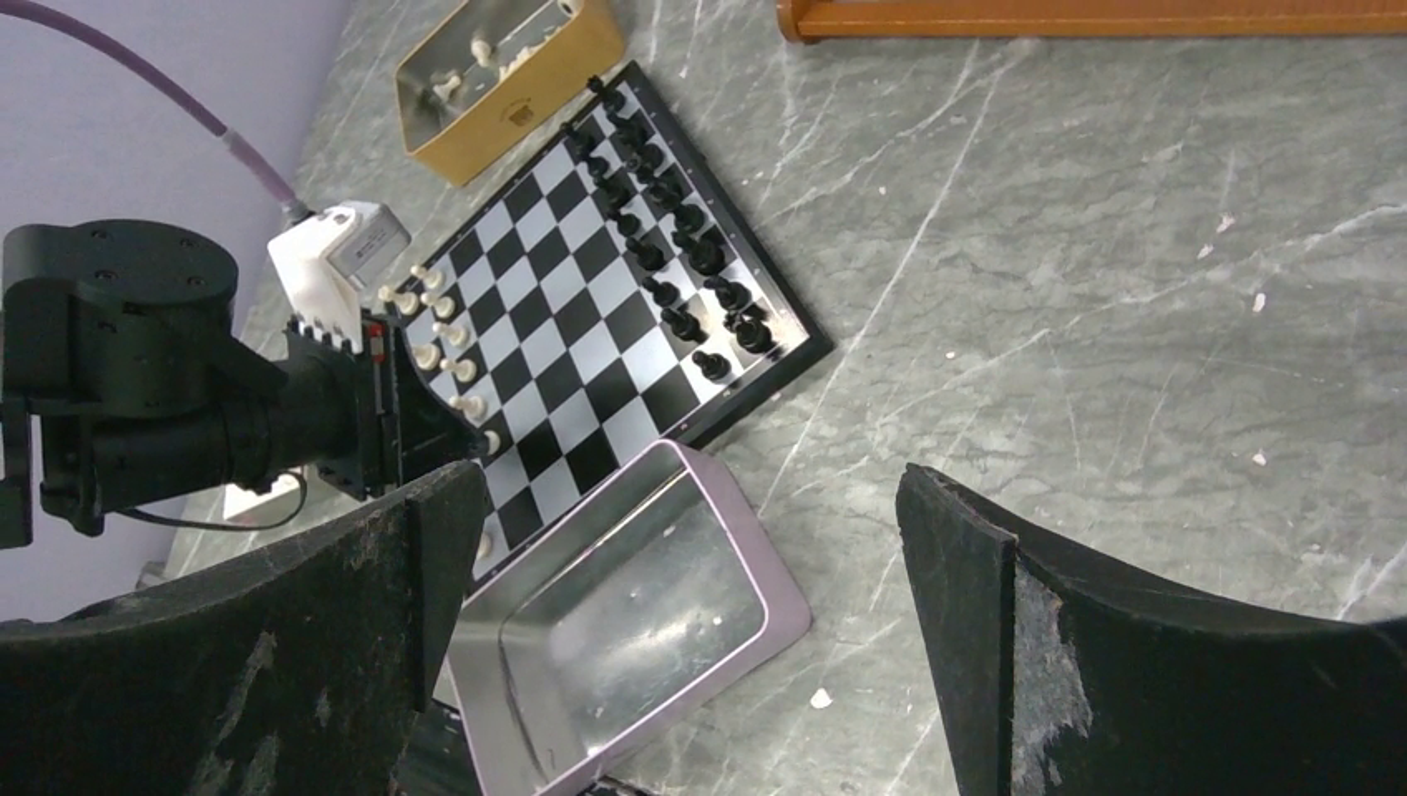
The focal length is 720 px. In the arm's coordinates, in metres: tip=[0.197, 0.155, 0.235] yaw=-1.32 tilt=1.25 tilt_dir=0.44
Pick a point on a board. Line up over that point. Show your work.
Board: at (588, 382)
Going straight down, the gripper lands at: (943, 572)
Error right in the image ≈ -0.204 m
Error up in the image ≈ 0.125 m
Image right, in the arm's axes = (cos(yaw), sin(yaw)) = (cos(-1.32), sin(-1.32)) = (0.248, -0.969)
Image up, in the arm's axes = (-sin(yaw), cos(yaw)) = (0.969, 0.248)
Move = error right * image right + error up * image up = -0.204 * (0.248, -0.969) + 0.125 * (0.969, 0.248) = (0.071, 0.229) m
Goal = tip + move = (0.197, 0.155) + (0.071, 0.229) = (0.268, 0.384) m
Distance to move = sqrt(0.071^2 + 0.229^2) = 0.240 m
Lined up before moving (within 0.02 m)? 0.240 >= 0.02, so no
